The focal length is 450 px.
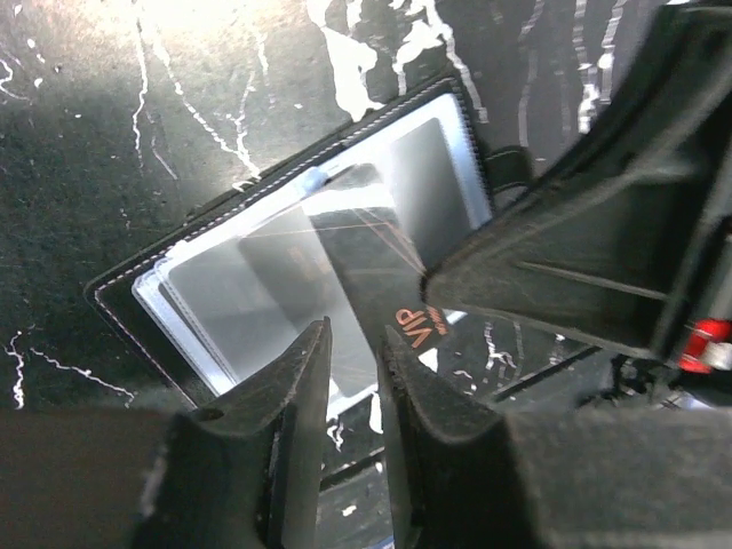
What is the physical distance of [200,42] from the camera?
0.134 metres

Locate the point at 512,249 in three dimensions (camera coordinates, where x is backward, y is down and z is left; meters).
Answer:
(-0.153, -0.009, -0.053)

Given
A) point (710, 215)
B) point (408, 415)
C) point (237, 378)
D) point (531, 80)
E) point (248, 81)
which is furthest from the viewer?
point (531, 80)

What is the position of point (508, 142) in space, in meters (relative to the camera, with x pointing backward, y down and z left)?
(-0.205, -0.062, -0.069)

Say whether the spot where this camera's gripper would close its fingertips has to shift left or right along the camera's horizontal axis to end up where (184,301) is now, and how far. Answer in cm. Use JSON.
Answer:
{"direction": "left", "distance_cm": 5.5}

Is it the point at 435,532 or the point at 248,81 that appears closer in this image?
the point at 435,532

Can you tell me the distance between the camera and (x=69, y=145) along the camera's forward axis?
0.416 ft

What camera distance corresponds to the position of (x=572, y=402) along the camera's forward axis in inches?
12.48

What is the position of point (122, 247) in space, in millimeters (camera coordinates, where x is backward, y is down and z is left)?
(-142, -10, 75)

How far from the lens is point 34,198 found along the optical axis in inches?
5.00

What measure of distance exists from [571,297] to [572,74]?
119 millimetres

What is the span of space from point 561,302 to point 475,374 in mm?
103

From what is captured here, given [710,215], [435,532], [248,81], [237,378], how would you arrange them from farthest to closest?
[237,378] > [248,81] > [710,215] > [435,532]

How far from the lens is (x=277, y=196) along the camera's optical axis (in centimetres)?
15.5

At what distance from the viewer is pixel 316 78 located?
0.505 ft

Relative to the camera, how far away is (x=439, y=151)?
0.176m

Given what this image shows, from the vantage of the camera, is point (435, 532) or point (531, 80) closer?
point (435, 532)

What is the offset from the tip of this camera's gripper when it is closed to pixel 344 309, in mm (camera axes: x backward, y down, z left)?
(-25, -7, 3)

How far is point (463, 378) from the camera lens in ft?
0.811

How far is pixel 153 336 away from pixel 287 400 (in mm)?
93

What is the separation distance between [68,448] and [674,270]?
0.155m

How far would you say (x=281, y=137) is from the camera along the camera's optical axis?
155 mm

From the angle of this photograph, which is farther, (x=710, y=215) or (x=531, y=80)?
(x=531, y=80)

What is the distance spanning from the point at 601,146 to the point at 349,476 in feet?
0.623

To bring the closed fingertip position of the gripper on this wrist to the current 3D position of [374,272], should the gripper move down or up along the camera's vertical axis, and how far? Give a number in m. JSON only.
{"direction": "up", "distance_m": 0.021}

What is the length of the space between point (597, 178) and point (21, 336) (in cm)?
18.1

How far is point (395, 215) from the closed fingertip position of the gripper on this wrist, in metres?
0.050
